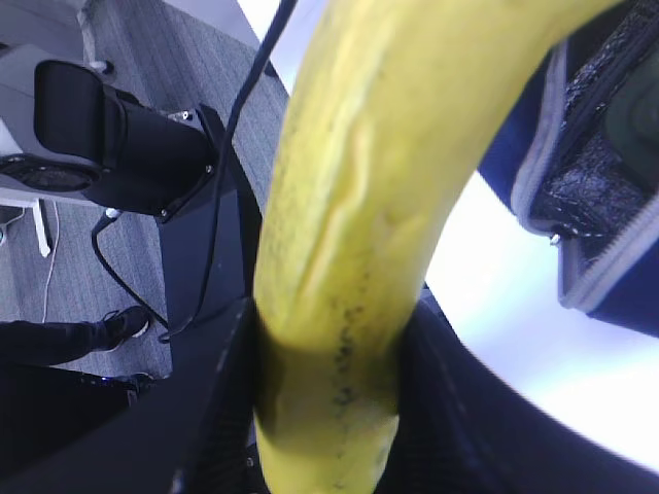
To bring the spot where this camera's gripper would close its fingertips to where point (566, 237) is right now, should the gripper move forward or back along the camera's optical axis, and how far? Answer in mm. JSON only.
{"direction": "forward", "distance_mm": 97}

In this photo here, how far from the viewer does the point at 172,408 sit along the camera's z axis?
7.5 centimetres

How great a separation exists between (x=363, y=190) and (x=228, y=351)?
0.039 metres

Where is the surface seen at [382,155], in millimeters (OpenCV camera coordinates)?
(8, -11, 79)

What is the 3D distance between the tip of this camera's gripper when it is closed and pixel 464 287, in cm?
25.8

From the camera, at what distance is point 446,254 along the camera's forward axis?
1.221 feet

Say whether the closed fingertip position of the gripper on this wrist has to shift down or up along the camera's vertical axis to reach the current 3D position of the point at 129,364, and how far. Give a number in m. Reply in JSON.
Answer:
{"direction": "down", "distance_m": 0.449}

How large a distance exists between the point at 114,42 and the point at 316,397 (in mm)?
2405

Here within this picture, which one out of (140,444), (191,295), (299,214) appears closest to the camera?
(140,444)

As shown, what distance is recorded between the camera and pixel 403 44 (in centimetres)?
7.3

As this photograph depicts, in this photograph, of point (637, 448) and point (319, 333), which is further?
point (637, 448)

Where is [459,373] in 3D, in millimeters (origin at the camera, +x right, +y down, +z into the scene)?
(21, 24, 85)

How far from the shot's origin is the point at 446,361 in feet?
0.290

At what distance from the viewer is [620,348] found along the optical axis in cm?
29.6

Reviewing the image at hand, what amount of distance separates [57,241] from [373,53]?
2.384 metres

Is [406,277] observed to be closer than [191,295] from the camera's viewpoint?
Yes

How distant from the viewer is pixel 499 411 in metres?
0.074

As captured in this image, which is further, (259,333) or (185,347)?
(185,347)

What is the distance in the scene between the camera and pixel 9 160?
0.378 metres

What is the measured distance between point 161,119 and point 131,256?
1.465 metres

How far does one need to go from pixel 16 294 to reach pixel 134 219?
93.7 centimetres

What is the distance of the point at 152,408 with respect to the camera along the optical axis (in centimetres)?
7.6

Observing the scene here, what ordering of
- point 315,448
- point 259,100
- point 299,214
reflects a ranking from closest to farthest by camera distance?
point 299,214, point 315,448, point 259,100

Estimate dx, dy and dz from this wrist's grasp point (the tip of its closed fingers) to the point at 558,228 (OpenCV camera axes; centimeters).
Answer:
(9.9, -2.5, 9.8)

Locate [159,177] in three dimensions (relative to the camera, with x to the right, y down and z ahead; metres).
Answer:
(-0.159, -0.046, 0.465)

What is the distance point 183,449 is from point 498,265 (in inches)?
12.29

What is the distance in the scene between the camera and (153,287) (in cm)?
170.8
